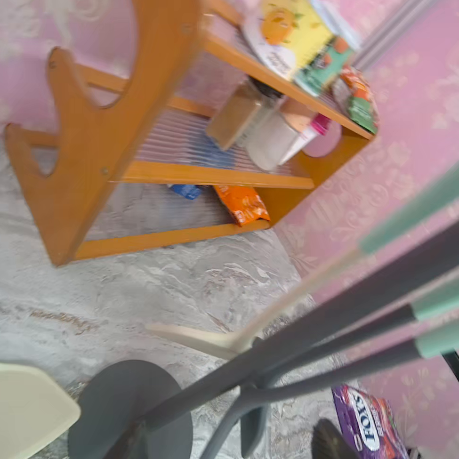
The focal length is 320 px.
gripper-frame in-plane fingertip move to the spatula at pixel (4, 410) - left by 7.3 in, down by 5.3 in
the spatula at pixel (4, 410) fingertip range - 10.1 in
